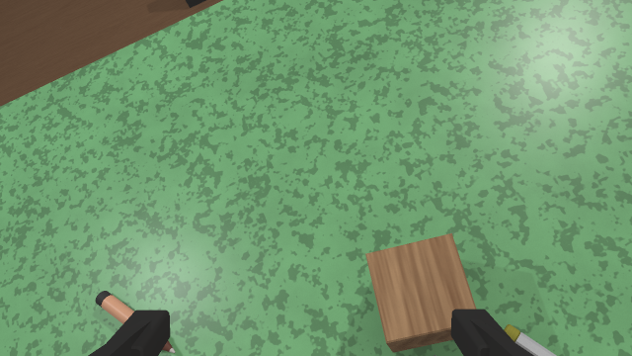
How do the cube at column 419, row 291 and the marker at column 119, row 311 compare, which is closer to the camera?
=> The cube
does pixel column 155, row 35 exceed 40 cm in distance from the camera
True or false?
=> True
